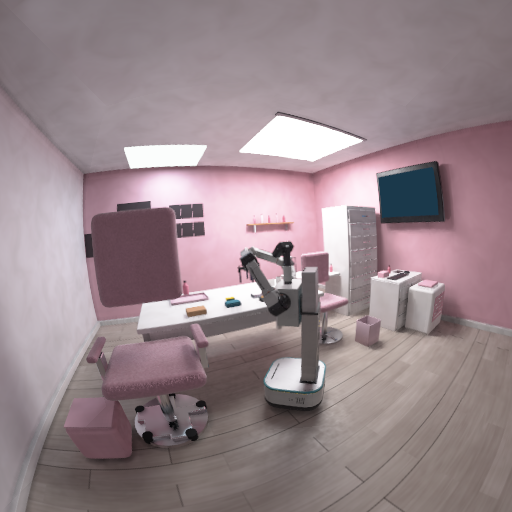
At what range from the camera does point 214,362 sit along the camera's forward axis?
235.0cm

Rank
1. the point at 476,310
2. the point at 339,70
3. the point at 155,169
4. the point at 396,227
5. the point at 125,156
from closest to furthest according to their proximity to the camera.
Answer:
the point at 339,70 → the point at 476,310 → the point at 125,156 → the point at 396,227 → the point at 155,169

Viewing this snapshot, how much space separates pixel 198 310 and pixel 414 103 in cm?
317.1

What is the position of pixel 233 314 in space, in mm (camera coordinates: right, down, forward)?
(-198, 514, 1894)

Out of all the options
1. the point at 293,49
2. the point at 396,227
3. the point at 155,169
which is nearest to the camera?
the point at 293,49

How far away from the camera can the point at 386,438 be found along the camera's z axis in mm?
988

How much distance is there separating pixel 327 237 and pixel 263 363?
2329 millimetres

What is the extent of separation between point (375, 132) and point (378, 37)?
1.939m

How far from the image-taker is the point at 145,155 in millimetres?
2902

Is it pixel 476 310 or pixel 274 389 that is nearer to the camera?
pixel 274 389

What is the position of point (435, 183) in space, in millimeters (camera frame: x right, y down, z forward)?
(2584, -1044, 2329)

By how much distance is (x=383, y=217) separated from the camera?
3273 mm

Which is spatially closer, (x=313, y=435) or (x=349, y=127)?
(x=313, y=435)

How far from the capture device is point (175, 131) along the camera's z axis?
240.1 centimetres

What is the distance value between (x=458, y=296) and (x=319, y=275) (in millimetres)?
2254

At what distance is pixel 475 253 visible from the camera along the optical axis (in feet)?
6.525

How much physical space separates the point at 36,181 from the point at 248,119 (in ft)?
8.528

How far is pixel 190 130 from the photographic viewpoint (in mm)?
2449

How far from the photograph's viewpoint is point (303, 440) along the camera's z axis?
1164 mm

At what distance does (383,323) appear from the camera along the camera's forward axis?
2718mm

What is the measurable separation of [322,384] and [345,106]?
2.785 meters

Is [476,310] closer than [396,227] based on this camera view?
Yes

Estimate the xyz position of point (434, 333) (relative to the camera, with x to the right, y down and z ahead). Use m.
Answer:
(2.435, 1.057, 2.198)
